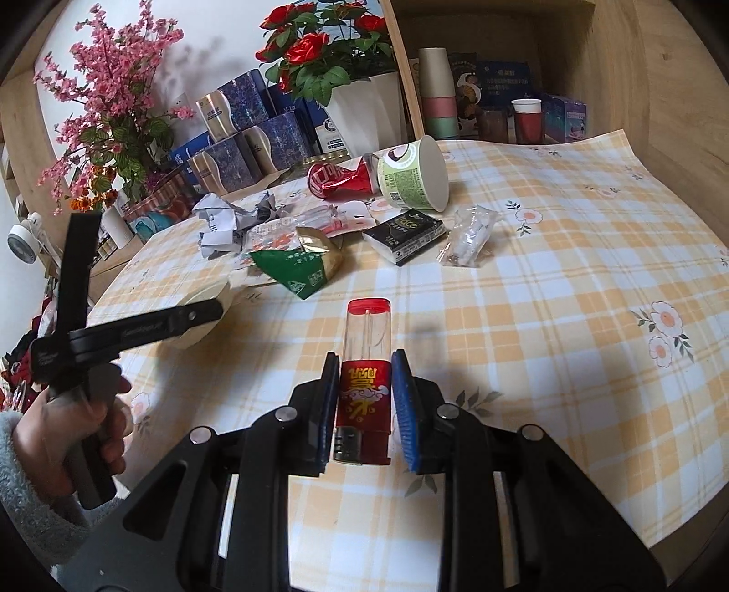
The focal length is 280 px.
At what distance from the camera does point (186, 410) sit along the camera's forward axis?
0.181 metres

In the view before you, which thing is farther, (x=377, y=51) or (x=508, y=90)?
(x=508, y=90)

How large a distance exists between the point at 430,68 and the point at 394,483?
1.891 feet

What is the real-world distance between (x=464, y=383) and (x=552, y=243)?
0.164 metres

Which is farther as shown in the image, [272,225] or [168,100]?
[168,100]

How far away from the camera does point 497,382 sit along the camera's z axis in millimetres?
146

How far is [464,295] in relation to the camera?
20.2 cm

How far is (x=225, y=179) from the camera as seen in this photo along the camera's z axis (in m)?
0.724

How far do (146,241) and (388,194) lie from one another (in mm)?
871

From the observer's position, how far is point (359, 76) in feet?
1.254

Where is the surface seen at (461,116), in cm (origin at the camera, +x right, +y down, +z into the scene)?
(23.5, -42.9, 56.0)

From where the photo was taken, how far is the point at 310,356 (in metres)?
0.196

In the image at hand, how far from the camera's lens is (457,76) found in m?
0.487

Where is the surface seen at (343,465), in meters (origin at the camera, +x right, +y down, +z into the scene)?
(-0.012, 0.096, 0.134)

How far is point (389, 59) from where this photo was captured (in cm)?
38.0

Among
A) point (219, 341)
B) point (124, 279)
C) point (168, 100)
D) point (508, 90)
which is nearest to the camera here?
point (219, 341)

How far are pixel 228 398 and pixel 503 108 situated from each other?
0.655 m
